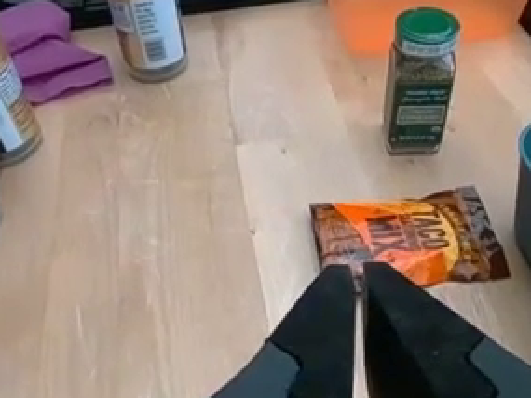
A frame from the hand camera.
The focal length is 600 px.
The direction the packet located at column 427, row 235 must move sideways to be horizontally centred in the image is left.
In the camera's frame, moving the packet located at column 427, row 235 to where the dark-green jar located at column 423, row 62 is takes 0 millimeters to the left, 118 millimeters up and 9 millimeters forward.
